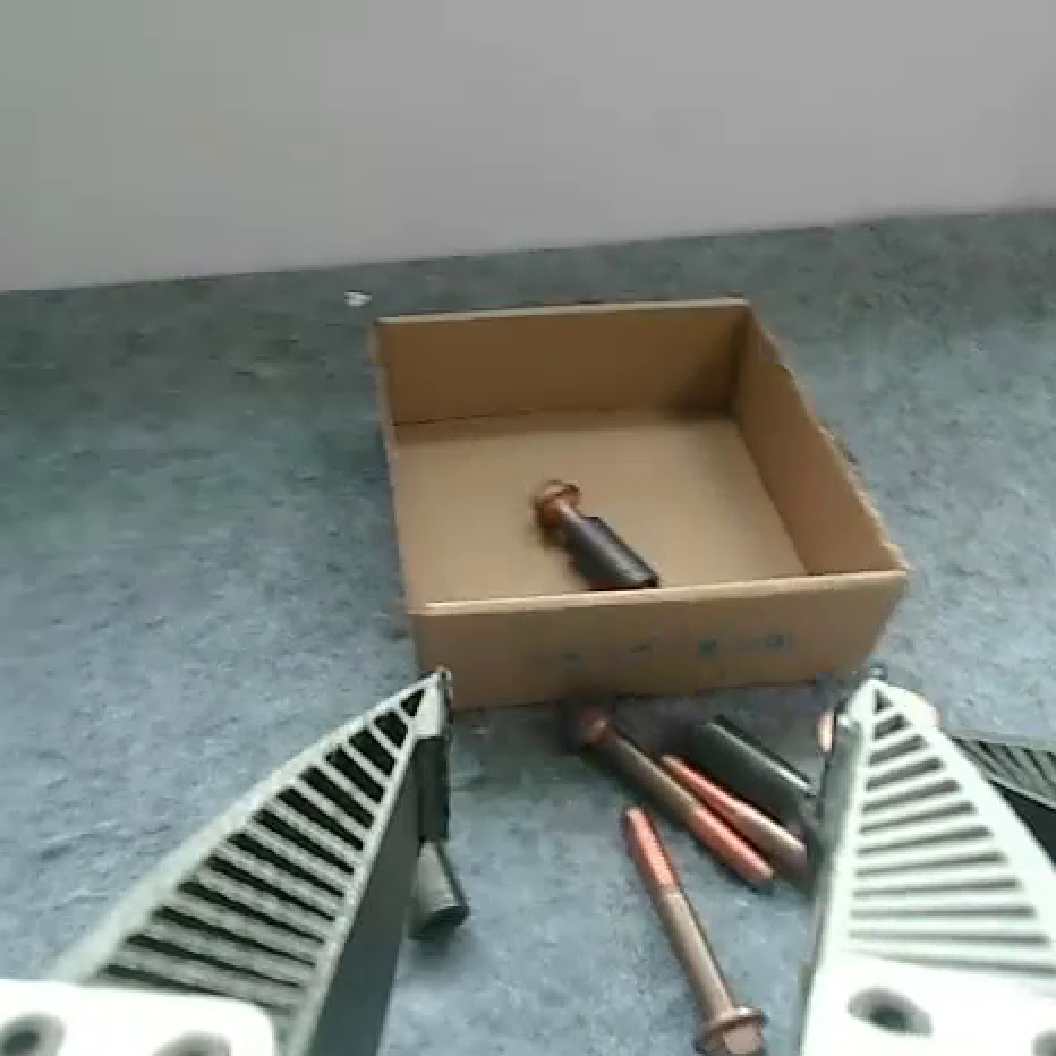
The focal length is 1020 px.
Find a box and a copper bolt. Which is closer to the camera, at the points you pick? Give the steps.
Box: pixel (667, 406), depth ≈ 44.0 cm
Copper bolt: pixel (590, 730), depth ≈ 31.8 cm
Depths: 31.8 < 44.0
Closer to the camera: copper bolt
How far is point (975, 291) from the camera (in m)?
0.52
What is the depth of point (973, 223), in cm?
56.6
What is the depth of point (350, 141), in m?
0.47
